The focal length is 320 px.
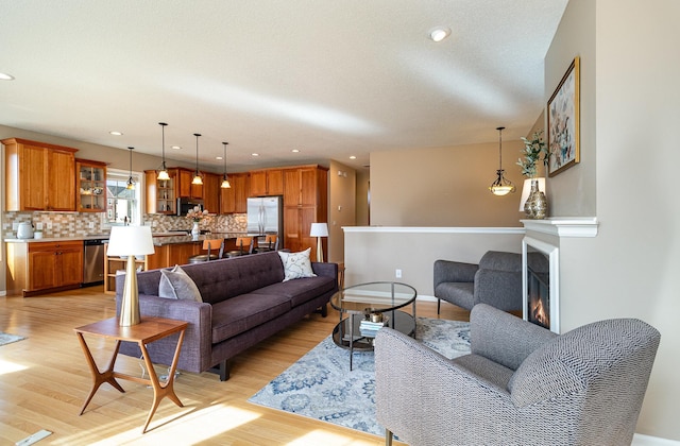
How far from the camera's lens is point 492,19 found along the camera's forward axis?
90.9 inches

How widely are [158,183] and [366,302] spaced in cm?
609

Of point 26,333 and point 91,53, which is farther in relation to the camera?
point 26,333

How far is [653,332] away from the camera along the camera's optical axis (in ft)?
3.20

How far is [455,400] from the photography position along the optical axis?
116 cm

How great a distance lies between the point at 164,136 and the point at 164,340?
14.1ft

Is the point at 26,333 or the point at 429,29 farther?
the point at 26,333

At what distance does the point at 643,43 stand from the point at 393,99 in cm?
244

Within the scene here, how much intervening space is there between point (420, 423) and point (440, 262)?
3.01 meters

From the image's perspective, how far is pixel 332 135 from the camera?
5.45 metres

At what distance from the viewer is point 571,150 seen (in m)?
2.00

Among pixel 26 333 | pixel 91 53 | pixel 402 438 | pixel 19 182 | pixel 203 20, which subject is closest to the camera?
pixel 402 438

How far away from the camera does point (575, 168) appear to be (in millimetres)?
1992

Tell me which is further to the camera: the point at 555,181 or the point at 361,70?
the point at 361,70

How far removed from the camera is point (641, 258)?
5.22 feet

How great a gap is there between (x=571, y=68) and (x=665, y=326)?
5.04 feet

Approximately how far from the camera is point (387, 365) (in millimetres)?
1462

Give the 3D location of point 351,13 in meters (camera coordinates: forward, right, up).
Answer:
(2.21, 0.08, 1.44)

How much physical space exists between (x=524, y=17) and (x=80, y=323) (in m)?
5.23

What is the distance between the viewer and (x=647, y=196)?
1580 millimetres

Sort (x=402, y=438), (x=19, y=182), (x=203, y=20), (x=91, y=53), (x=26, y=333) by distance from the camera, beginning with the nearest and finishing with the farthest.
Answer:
(x=402, y=438) → (x=203, y=20) → (x=91, y=53) → (x=26, y=333) → (x=19, y=182)

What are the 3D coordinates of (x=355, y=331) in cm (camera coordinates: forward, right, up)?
(288, 14, -98)

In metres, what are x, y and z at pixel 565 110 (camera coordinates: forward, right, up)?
(2.11, 1.48, 0.74)
